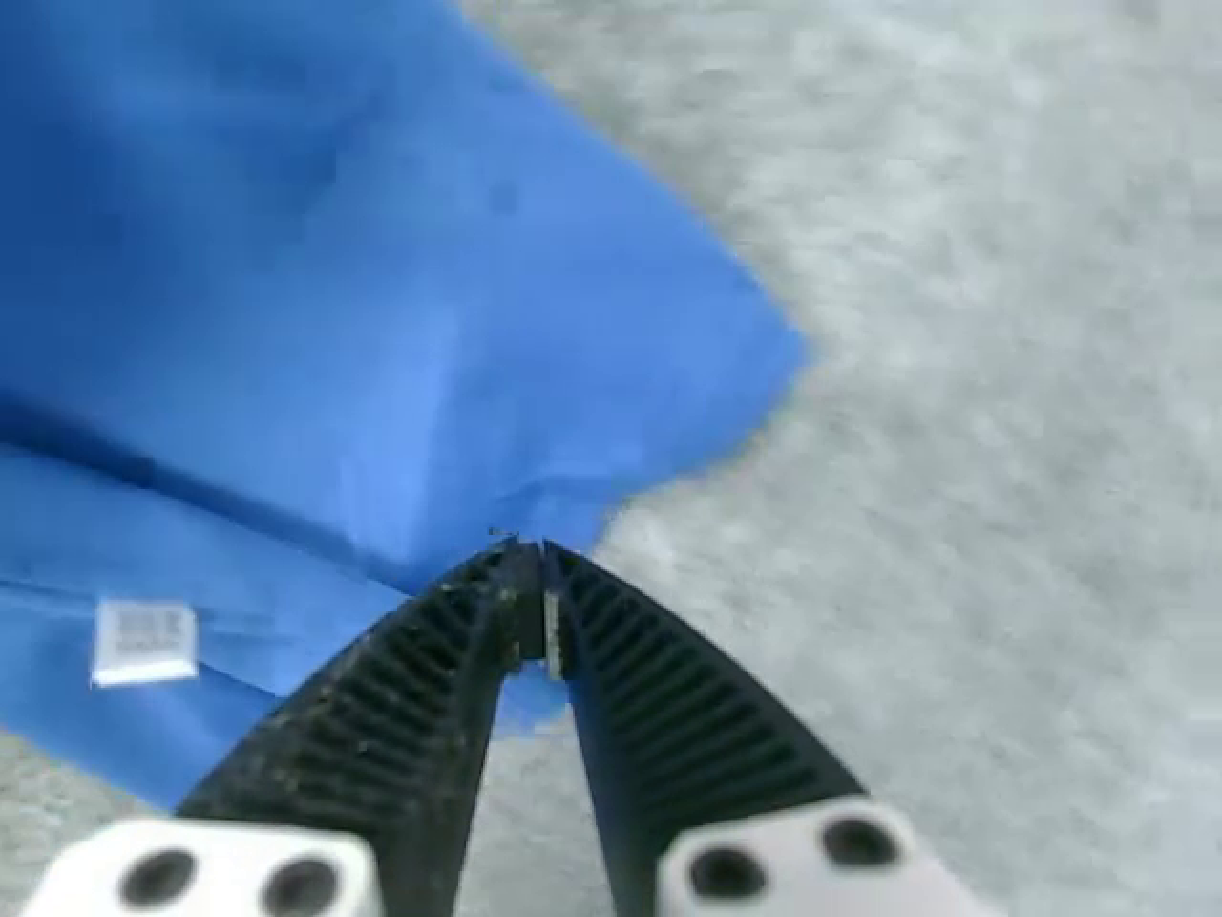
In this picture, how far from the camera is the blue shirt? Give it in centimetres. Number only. 17.6
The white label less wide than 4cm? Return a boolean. true
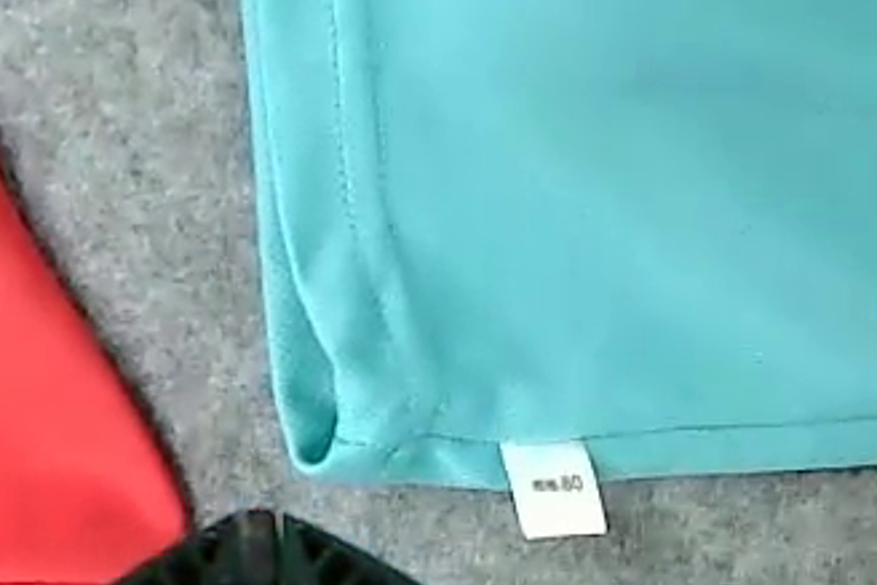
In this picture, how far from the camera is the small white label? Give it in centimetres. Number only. 21.4
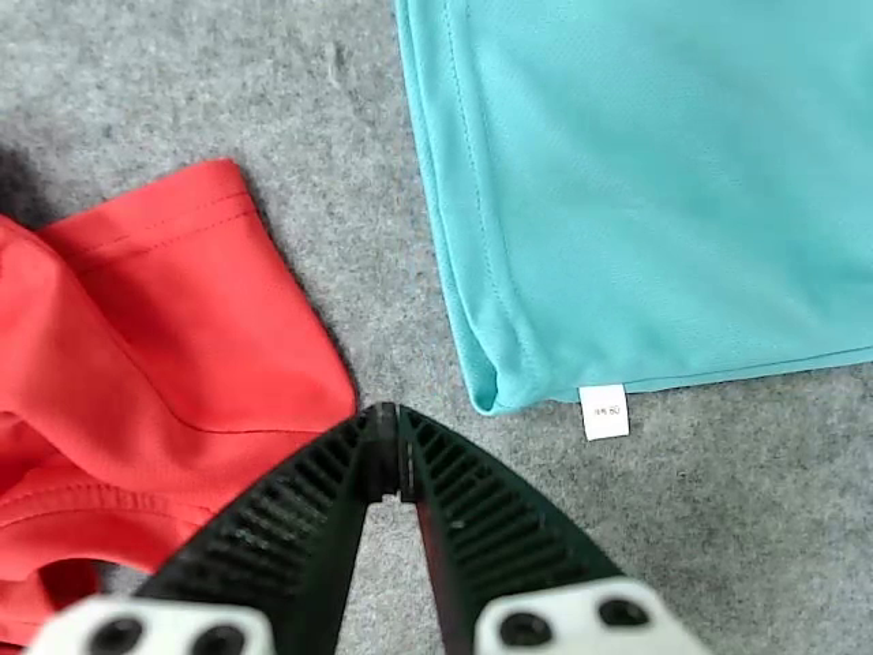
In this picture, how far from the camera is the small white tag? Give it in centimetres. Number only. 21.2
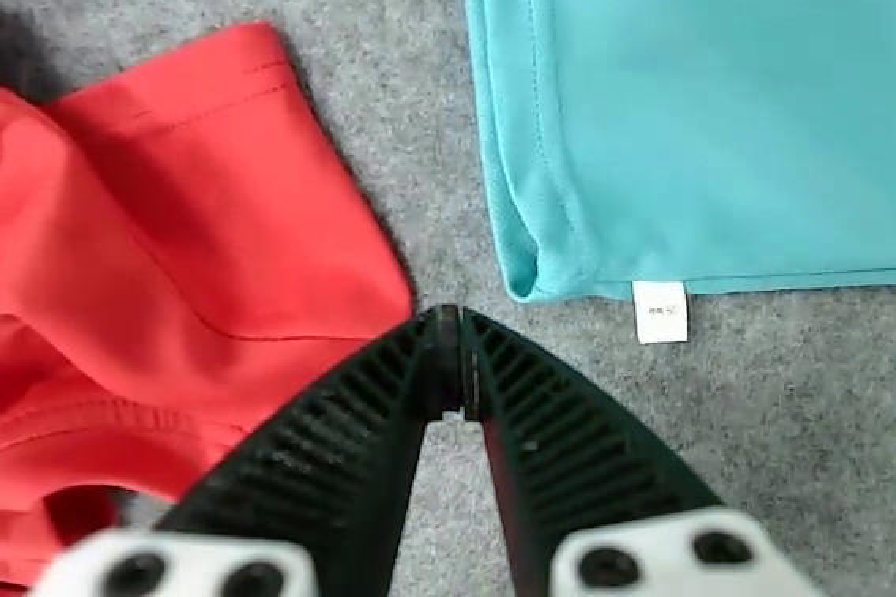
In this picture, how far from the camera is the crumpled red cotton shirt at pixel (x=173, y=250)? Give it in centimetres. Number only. 20.3
